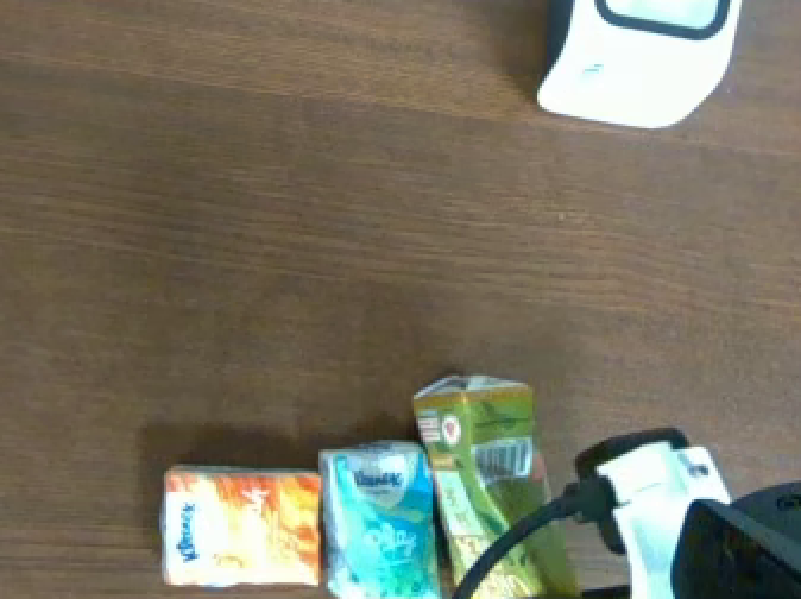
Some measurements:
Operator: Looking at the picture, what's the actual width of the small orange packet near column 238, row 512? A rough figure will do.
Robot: 3in.
